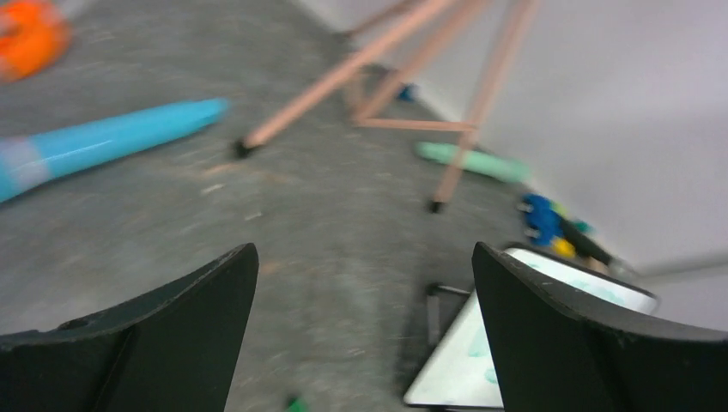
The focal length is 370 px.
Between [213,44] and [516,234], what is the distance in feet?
1.76

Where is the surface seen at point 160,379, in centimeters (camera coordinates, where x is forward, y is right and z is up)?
(8.1, -4.6, -3.8)

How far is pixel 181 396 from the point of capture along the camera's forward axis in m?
0.09

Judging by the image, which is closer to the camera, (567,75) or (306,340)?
(306,340)

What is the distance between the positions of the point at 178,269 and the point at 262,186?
11.9 centimetres

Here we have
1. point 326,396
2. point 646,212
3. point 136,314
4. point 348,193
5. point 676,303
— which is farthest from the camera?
point 676,303

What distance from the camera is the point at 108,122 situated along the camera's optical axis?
0.995 ft

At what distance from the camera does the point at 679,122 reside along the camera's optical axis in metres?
0.57

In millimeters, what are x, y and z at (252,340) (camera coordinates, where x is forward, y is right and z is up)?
(342, -108, -122)

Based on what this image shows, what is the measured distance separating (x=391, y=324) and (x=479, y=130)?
406 millimetres

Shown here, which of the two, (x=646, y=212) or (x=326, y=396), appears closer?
(x=326, y=396)

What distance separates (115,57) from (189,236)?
19.0cm

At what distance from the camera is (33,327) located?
0.26m

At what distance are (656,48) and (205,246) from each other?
609mm

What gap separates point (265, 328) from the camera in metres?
0.35

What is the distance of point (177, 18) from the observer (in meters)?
0.41

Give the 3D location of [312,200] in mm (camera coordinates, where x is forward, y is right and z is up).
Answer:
(428, -67, 9)

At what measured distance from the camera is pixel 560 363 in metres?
0.08

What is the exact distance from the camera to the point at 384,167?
513mm

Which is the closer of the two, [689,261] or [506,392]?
[506,392]

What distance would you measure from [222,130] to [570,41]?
1.563 ft

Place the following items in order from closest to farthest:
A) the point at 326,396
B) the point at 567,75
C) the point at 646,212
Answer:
the point at 326,396 → the point at 567,75 → the point at 646,212

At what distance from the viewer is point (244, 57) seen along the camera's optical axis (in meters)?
0.44
